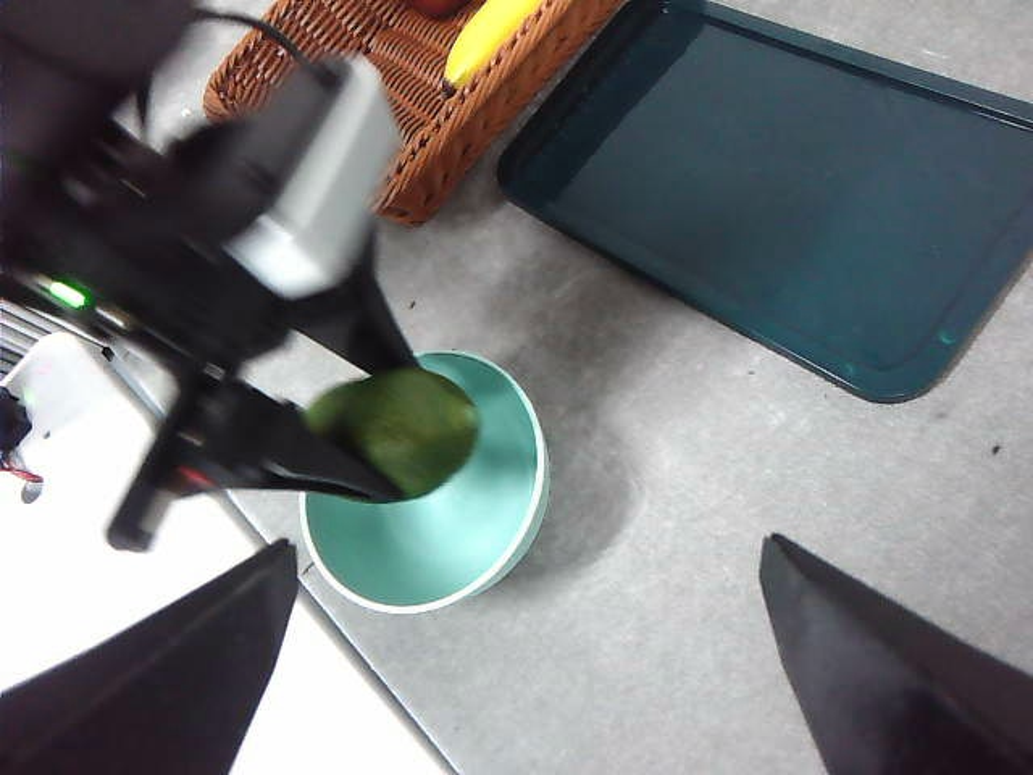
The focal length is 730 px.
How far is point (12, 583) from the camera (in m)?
0.452
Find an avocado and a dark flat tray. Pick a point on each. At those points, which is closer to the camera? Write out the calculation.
Avocado: pixel (396, 427), depth ≈ 26.9 cm
Dark flat tray: pixel (775, 194), depth ≈ 37.5 cm
Compare the depths: 26.9 < 37.5
Answer: avocado
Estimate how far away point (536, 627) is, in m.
0.337
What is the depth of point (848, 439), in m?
0.322
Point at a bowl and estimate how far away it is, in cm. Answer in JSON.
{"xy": [470, 541], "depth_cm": 35.6}
